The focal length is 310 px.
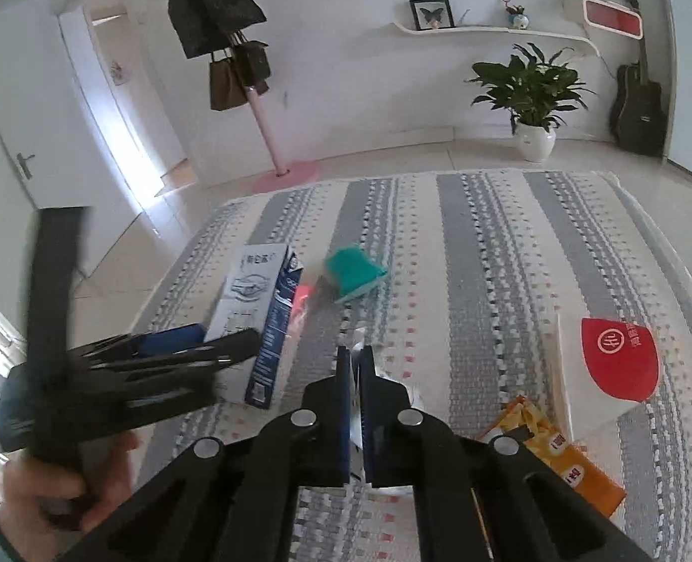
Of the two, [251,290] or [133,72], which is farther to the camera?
[133,72]

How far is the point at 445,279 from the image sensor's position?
0.26 m

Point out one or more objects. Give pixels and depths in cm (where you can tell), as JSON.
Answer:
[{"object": "carton", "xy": [256, 303], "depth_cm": 22.6}, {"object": "crumpled white paper scrap", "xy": [356, 424]}, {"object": "coat stand", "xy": [265, 132], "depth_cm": 129.1}, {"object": "orange snack packet", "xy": [561, 449], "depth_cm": 13.0}, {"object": "red logo", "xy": [612, 358], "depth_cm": 13.4}]

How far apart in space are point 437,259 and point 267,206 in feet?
0.90

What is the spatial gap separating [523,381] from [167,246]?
1652 mm

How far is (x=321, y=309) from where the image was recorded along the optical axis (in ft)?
0.90

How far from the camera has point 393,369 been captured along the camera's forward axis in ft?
0.71

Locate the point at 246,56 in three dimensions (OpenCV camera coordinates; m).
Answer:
(-0.418, -0.927, 0.987)

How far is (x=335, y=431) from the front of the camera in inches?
2.99

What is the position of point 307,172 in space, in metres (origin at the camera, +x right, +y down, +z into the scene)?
(-0.192, -0.533, 1.459)

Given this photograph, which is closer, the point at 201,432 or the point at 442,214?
the point at 201,432

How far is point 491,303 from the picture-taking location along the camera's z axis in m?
0.23

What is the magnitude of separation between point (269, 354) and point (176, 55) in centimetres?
185.3

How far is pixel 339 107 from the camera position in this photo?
1.38m

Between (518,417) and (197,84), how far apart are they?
74.73 inches

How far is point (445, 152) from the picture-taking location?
1.31 m

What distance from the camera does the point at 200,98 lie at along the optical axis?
1.38 meters

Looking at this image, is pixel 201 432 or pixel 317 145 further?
pixel 317 145
